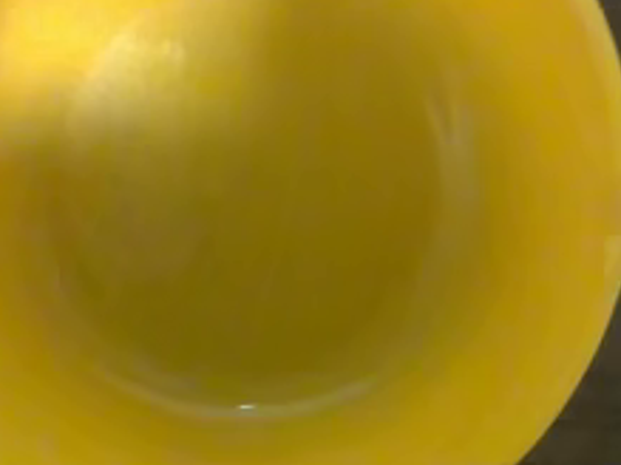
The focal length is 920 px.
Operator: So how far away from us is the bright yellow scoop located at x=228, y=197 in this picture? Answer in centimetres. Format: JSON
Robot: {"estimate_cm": 10}
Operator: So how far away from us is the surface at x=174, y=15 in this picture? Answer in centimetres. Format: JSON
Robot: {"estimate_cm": 10}
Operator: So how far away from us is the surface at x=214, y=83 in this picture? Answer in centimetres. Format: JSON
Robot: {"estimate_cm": 10}
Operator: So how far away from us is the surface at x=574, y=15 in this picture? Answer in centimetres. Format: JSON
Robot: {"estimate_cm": 7}
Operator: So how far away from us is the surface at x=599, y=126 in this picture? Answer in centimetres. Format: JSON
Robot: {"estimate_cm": 8}
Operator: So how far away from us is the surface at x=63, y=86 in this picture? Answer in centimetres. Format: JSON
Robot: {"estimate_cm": 10}
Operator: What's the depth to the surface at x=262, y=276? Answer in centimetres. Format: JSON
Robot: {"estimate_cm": 10}
